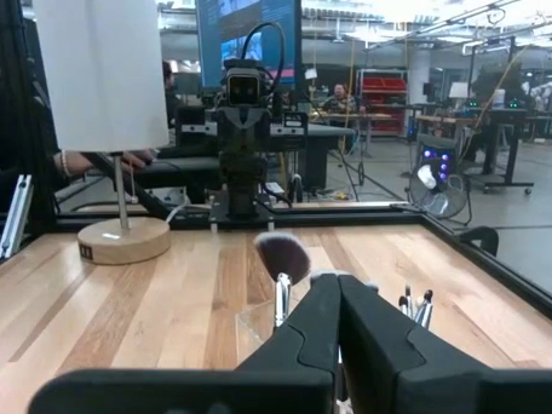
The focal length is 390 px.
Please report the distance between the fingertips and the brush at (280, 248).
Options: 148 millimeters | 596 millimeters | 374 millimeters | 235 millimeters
235 millimeters
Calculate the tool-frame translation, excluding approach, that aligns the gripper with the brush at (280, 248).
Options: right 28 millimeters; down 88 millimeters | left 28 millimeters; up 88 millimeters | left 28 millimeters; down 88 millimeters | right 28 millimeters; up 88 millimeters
left 28 millimeters; down 88 millimeters
